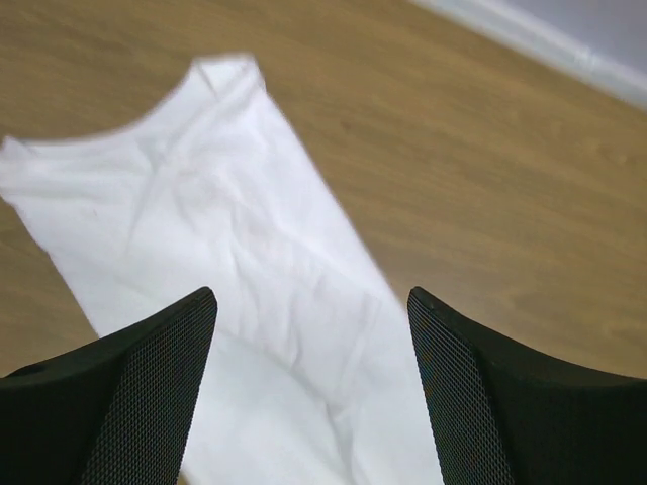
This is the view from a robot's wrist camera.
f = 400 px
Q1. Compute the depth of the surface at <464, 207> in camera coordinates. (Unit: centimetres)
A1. 35.1 cm.

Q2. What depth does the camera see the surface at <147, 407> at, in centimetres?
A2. 9.6 cm.

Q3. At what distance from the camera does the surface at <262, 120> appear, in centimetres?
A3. 32.1 cm.

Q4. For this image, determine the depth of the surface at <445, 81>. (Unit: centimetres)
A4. 35.8 cm.

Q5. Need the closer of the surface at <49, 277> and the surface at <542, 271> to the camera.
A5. The surface at <49, 277>.

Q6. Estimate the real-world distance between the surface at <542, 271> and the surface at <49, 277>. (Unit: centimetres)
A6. 40.6 cm.

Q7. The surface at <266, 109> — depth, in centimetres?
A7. 32.2 cm.

